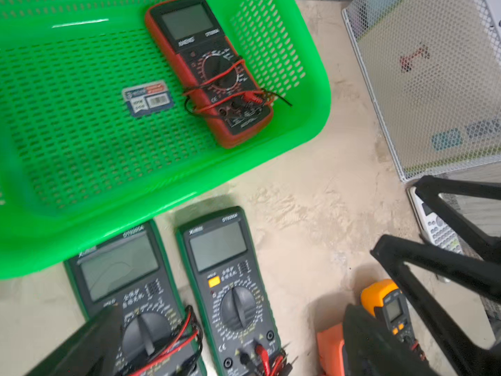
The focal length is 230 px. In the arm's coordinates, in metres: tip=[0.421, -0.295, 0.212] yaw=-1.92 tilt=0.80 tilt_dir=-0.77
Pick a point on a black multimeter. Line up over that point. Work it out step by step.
Black multimeter: at (214, 240)
Going straight down, the gripper lands at: (173, 272)
Offset right in the picture: about 0.039 m
Offset up in the picture: about 0.033 m
Picture right, in the arm's axes = (cos(yaw), sin(yaw)) = (cos(-1.92), sin(-1.92)) = (-0.342, -0.940)
Picture up, in the arm's axes = (-sin(yaw), cos(yaw)) = (0.940, -0.342)
Move = offset right * picture right + offset up * picture up = 0.039 * (-0.342, -0.940) + 0.033 * (0.940, -0.342) = (0.018, -0.048) m
Goal = tip + move = (0.421, -0.295) + (0.018, -0.048) = (0.439, -0.343) m
Distance to move = sqrt(0.018^2 + (-0.048)^2) = 0.051 m
Already lined up (within 0.02 m)? 0.051 >= 0.02, so no
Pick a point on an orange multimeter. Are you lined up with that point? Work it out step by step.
Orange multimeter: at (225, 93)
Going straight down, the gripper lands at: (173, 272)
Offset right in the picture: about 0.043 m
Offset up in the picture: about 0.192 m
Picture right, in the arm's axes = (cos(yaw), sin(yaw)) = (cos(-1.92), sin(-1.92)) = (-0.342, -0.940)
Picture up, in the arm's axes = (-sin(yaw), cos(yaw)) = (0.940, -0.342)
Move = offset right * picture right + offset up * picture up = 0.043 * (-0.342, -0.940) + 0.192 * (0.940, -0.342) = (0.166, -0.106) m
Goal = tip + move = (0.421, -0.295) + (0.166, -0.106) = (0.587, -0.401) m
Distance to move = sqrt(0.166^2 + (-0.106)^2) = 0.197 m
Lined up (within 0.02 m)? 0.197 >= 0.02, so no
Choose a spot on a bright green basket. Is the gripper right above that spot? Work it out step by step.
Bright green basket: at (39, 169)
Going straight down, the gripper lands at: (173, 272)
Offset right in the picture: about -0.134 m
Offset up in the picture: about 0.096 m
Picture right, in the arm's axes = (cos(yaw), sin(yaw)) = (cos(-1.92), sin(-1.92)) = (-0.342, -0.940)
Picture up, in the arm's axes = (-sin(yaw), cos(yaw)) = (0.940, -0.342)
Move = offset right * picture right + offset up * picture up = -0.134 * (-0.342, -0.940) + 0.096 * (0.940, -0.342) = (0.136, 0.093) m
Goal = tip + move = (0.421, -0.295) + (0.136, 0.093) = (0.557, -0.202) m
Distance to move = sqrt(0.136^2 + 0.093^2) = 0.165 m
Lined up (within 0.02 m)? 0.165 >= 0.02, so no
